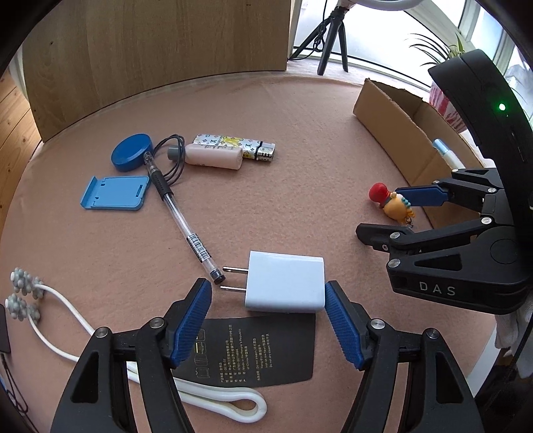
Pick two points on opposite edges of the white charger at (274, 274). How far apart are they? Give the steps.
Physical span ≈ 3.5 cm
Endpoints: (271, 312), (276, 253)
Apparent span = √((276 - 271)² + (312 - 253)²) = 59 px
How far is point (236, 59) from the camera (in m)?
0.28
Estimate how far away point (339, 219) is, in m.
0.17
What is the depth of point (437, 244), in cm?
8.2
